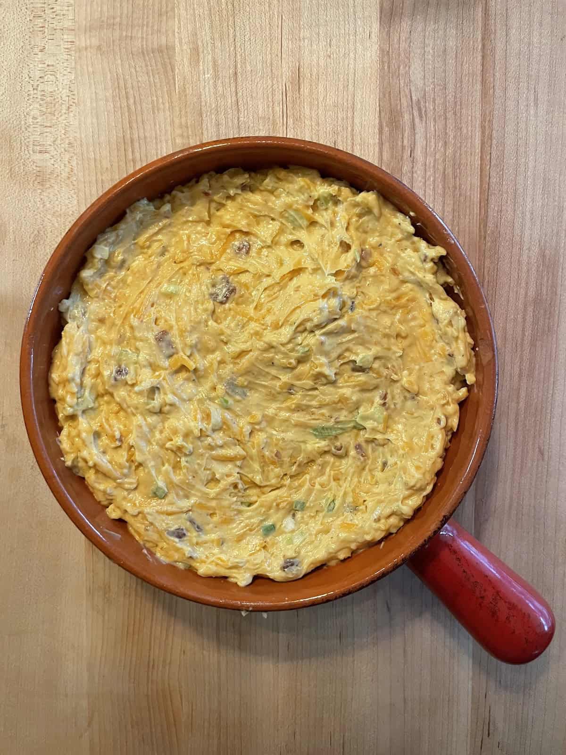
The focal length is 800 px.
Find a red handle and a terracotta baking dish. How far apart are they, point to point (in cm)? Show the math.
Red handle: at (485, 596), depth ≈ 35.7 cm
Terracotta baking dish: at (417, 541), depth ≈ 34.0 cm
Gap across the image ≈ 4.4 cm
Depth gap = 35.7 − 34.0 = 1.7 cm
Distance = √(gap across the image² + depth gap²) = √(4.4² + 1.7²) = 4.7 cm
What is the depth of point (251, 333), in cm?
36.4
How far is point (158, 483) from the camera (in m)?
0.365
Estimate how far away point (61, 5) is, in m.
0.395
